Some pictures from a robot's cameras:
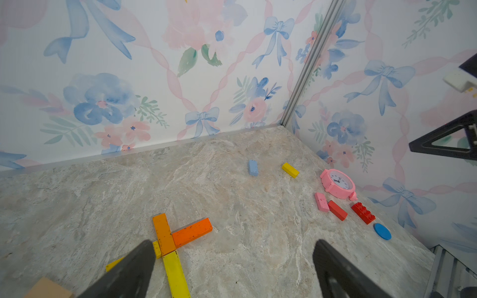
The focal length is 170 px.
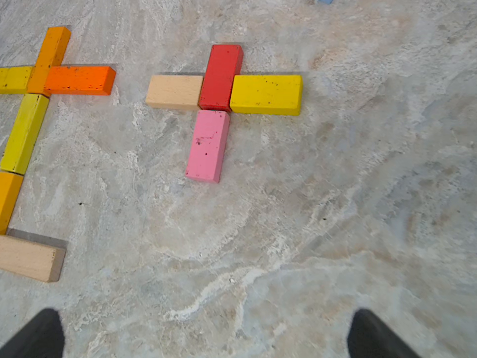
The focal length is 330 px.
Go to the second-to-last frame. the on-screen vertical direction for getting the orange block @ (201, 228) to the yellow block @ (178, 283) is down
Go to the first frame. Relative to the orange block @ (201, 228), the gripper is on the right.
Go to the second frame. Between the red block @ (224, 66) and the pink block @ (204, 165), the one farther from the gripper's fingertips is the red block.
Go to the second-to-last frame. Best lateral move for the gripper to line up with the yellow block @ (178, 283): left.
